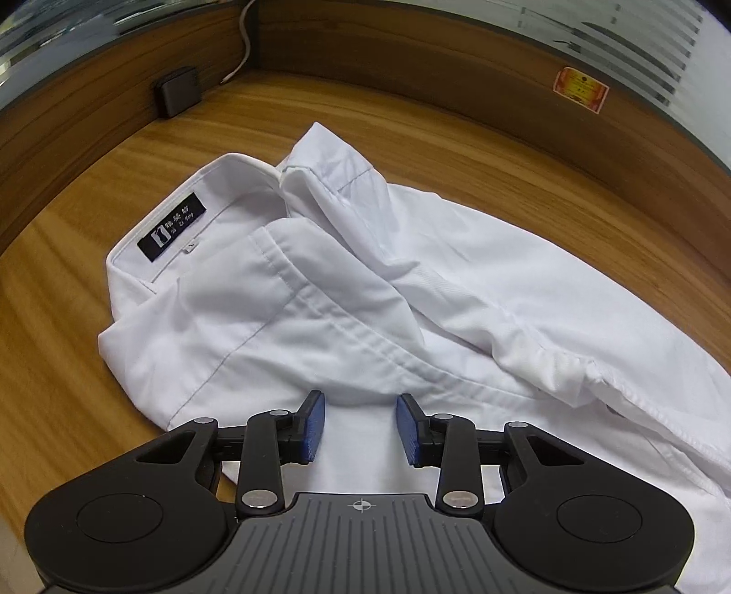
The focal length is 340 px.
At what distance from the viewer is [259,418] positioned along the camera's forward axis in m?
0.09

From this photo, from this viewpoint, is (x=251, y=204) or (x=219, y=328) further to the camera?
(x=251, y=204)

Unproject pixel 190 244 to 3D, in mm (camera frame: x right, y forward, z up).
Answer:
(-112, 197, 43)

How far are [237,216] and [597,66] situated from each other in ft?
1.29

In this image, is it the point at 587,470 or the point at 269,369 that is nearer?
the point at 587,470

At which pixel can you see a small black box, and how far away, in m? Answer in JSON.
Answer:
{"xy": [177, 90], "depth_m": 0.314}

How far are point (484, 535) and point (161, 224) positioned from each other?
230mm

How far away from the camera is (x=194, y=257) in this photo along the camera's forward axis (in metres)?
0.19

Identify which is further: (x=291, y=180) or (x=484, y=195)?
(x=484, y=195)

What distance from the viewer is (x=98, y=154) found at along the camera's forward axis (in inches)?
10.82

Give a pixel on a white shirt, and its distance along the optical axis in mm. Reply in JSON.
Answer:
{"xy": [347, 293], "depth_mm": 151}

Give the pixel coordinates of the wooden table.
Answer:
(60,347)

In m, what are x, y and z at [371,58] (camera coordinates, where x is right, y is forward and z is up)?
(0.009, 0.369, 0.340)

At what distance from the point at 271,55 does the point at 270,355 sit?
20.03 inches

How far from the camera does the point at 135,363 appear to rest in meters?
0.13

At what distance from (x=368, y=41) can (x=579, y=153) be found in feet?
1.00

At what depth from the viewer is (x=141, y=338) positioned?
0.14m

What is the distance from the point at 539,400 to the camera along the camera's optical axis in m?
0.15

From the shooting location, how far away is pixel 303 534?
0.05 meters

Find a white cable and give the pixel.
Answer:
(247,50)

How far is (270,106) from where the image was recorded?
0.34 metres
